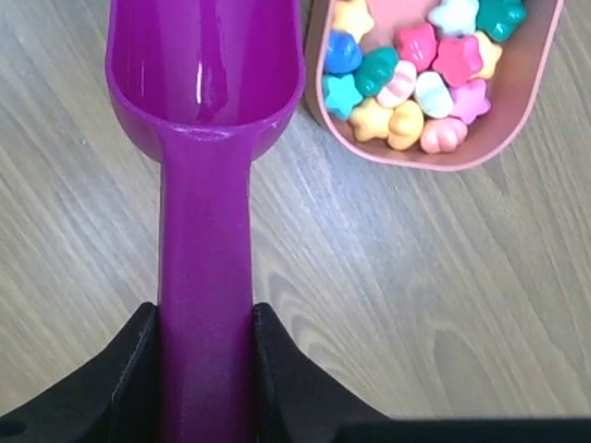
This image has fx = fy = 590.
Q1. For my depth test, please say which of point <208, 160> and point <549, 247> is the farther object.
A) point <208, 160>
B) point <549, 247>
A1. B

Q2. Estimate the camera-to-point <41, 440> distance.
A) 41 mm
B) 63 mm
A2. B

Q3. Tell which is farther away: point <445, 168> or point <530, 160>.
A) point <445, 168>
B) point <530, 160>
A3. B

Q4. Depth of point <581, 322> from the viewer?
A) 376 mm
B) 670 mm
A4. A

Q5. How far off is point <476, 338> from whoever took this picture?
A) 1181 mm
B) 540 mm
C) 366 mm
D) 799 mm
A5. C

